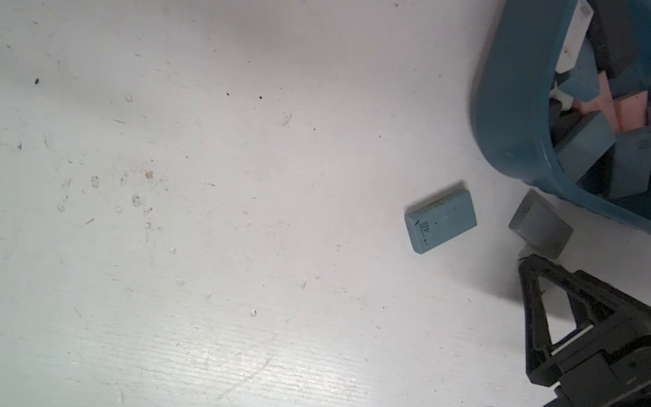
Question: Estimate depth: the grey eraser @ <539, 230>.
A: 18.4 cm B: 27.1 cm
Answer: B

Question: Please tell me the depth of the bare worktop @ <178, 130> as seen from the camera.
A: 33.3 cm B: 19.5 cm C: 56.8 cm
Answer: B

Question: how far away is the blue eraser @ <440, 219> from the camera in this shot
A: 24.1 cm B: 41.7 cm
Answer: A

Question: In this image, which is closer: the spot at pixel <252, 269> or the spot at pixel <121, 169>?
A: the spot at pixel <252, 269> B: the spot at pixel <121, 169>
Answer: B

Question: Estimate the distance from the camera to the spot at pixel <490, 44>.
A: 24.7 cm B: 44.4 cm
Answer: A

Question: How far off is the spot at pixel <327, 266> from whoever took this picture?
A: 23.2 cm B: 13.1 cm
Answer: A

